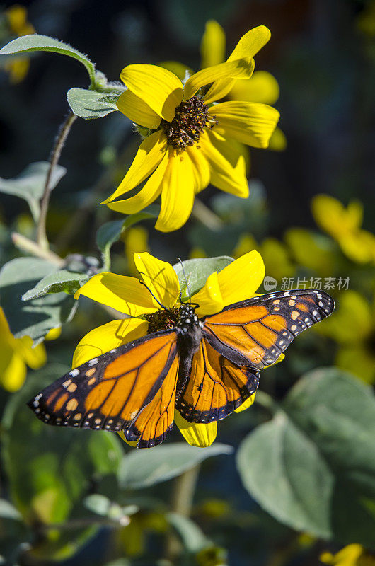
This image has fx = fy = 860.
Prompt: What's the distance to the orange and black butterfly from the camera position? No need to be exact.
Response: 10 inches.

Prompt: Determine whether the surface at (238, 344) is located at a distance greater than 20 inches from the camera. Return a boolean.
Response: False

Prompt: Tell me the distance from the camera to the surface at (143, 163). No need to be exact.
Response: 10 inches.

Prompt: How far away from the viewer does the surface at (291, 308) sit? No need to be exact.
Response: 10 inches.

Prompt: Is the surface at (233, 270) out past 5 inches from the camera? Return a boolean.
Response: True

